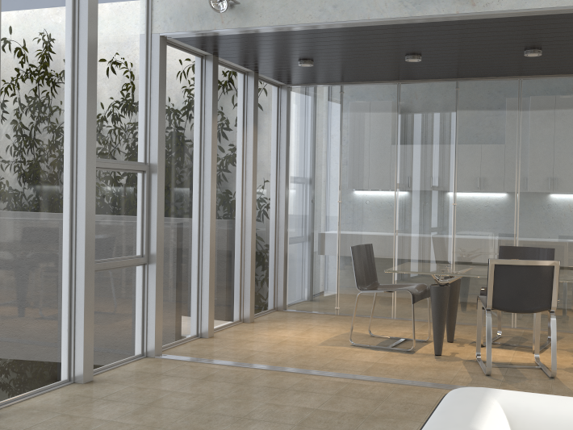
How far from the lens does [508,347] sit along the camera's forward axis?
6.60 metres

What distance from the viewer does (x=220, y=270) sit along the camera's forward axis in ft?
24.1

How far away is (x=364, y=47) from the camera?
625 cm

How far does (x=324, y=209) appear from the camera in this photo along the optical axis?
836 cm

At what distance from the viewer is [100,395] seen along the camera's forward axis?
491 cm

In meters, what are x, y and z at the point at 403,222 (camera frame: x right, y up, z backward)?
(1.33, -0.08, -8.03)

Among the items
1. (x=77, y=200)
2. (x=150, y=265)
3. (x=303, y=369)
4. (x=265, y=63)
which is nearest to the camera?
(x=77, y=200)

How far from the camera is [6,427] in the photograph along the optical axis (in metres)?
4.24

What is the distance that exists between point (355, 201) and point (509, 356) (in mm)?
2707

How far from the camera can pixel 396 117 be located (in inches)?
317

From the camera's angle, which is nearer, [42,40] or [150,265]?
[42,40]

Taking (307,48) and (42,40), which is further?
(307,48)

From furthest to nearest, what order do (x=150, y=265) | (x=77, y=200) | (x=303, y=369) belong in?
(x=150, y=265)
(x=303, y=369)
(x=77, y=200)

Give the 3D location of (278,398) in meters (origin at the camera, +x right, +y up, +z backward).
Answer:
(-0.05, -1.24, -4.87)

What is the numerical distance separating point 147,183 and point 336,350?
2.21 meters

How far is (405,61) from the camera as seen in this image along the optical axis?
6.85m

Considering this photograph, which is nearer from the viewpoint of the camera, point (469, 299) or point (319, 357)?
point (319, 357)

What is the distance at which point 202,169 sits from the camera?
688 centimetres

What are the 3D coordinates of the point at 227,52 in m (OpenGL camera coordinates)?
(-0.55, 1.51, -6.69)

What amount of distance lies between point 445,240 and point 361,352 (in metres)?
2.06

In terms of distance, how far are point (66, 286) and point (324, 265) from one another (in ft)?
12.3

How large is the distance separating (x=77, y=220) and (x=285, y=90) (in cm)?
394

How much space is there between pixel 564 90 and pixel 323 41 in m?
2.87
